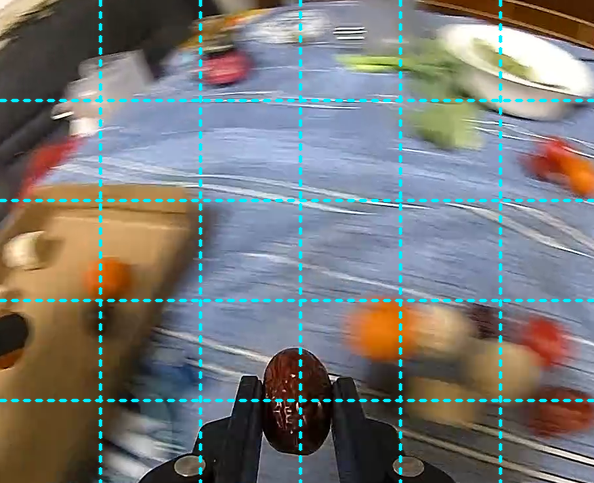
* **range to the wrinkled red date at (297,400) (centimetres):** 10.7
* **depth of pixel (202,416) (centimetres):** 20.9
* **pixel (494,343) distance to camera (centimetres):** 19.2
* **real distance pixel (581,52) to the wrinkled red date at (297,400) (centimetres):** 61.2
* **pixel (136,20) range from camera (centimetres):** 106.7
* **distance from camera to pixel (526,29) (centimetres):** 71.2
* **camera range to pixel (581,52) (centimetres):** 42.6
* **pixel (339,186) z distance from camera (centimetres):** 31.4
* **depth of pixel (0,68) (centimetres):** 85.9
